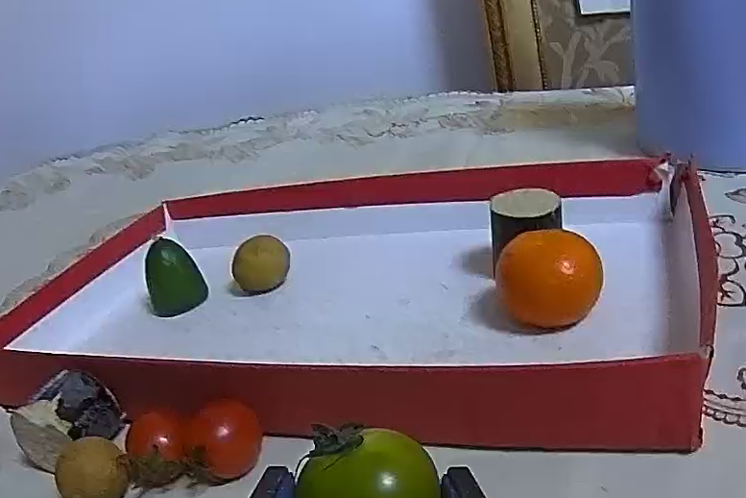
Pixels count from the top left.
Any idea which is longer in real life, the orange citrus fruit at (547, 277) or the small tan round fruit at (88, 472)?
the orange citrus fruit

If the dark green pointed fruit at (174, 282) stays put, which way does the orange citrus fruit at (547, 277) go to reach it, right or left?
left

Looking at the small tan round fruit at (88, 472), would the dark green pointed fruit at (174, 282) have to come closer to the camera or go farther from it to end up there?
closer

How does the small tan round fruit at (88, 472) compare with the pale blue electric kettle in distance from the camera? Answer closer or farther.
closer

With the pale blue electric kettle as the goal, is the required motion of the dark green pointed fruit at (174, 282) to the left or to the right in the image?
right

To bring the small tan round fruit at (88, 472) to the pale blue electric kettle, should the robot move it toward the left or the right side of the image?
right

